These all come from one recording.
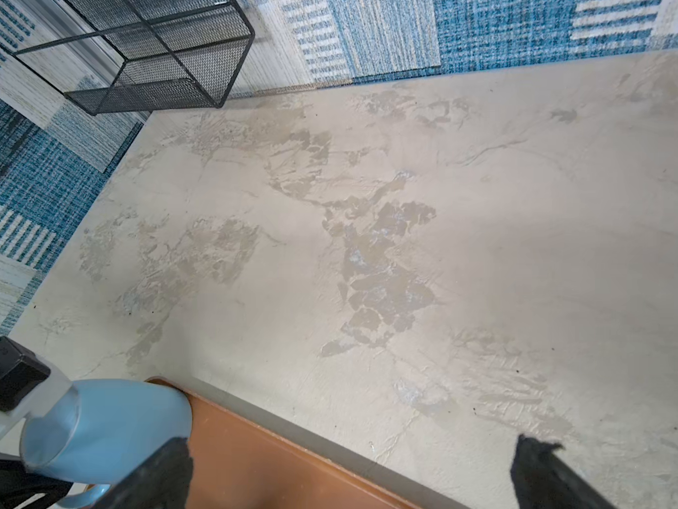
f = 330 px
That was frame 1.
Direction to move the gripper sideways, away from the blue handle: right.
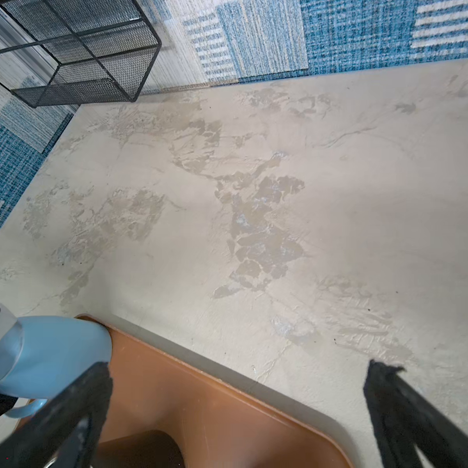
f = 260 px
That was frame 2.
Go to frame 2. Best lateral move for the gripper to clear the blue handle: right.
